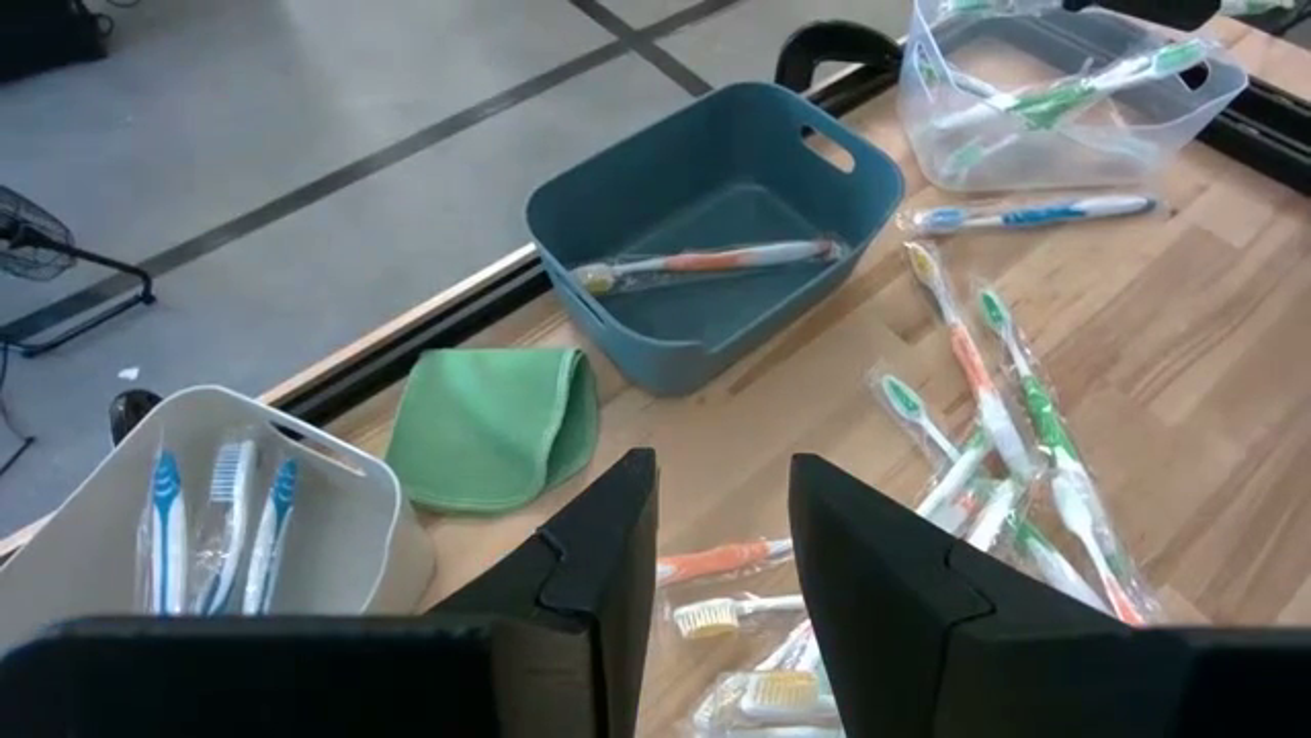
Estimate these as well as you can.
If someone looks at this photo as it is, which side, right or left, should they search for the white plastic bin at [357, 554]?
Answer:
Left
Is the white plastic bin at [357, 554] more or less of a hazard to an arm working on the left side of the view than to one on the right?
Answer:
More
